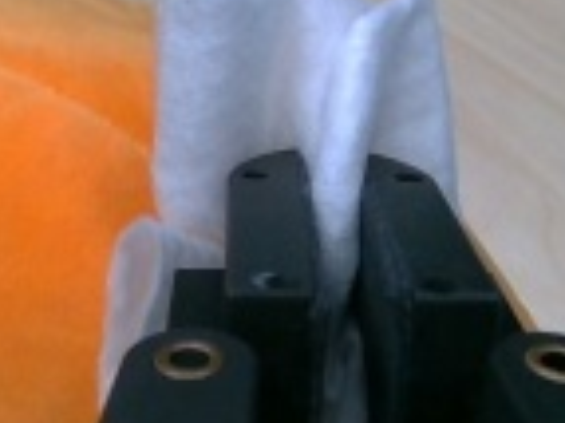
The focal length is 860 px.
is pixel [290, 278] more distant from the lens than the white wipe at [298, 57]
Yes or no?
no
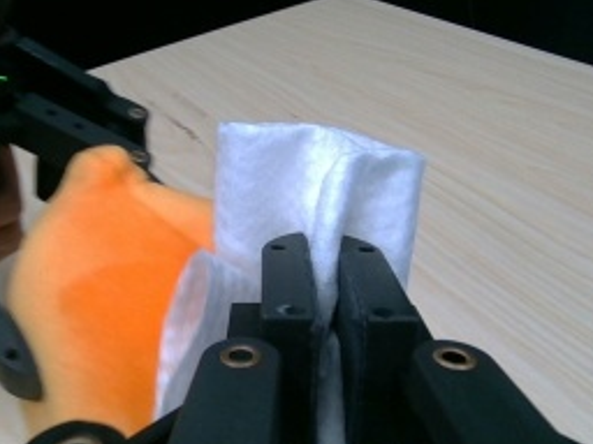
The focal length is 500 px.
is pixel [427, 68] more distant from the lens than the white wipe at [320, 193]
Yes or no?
yes
